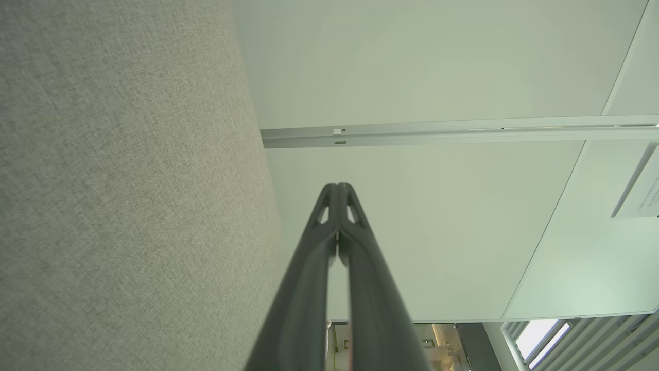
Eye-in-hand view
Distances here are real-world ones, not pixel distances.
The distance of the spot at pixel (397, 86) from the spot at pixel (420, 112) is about 0.100m.
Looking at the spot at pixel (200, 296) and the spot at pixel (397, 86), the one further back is the spot at pixel (397, 86).
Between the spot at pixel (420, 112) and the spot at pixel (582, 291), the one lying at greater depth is the spot at pixel (582, 291).
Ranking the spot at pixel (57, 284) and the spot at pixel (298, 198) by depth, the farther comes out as the spot at pixel (298, 198).
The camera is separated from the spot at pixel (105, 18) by 0.136m.
